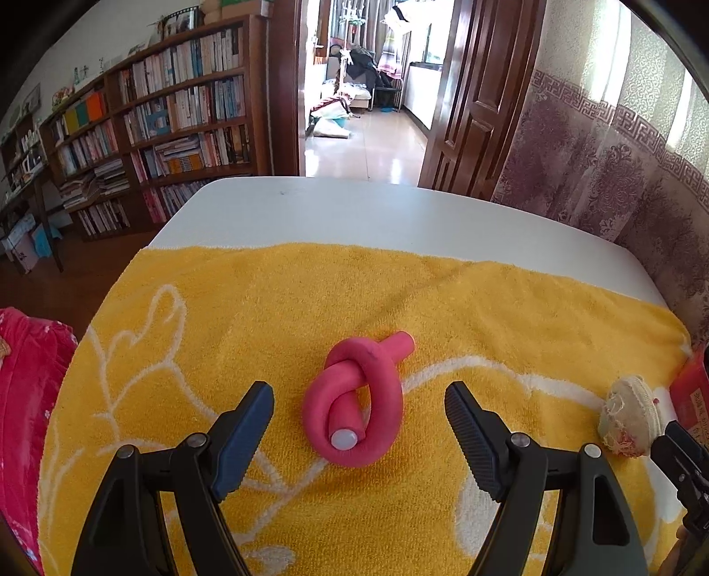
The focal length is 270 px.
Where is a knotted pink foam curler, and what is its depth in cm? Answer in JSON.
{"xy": [336, 430], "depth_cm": 10.9}
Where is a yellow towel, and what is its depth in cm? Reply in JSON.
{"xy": [193, 324], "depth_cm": 15.8}
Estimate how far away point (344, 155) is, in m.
2.061
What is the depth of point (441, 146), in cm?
111.6
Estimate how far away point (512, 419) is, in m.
0.136
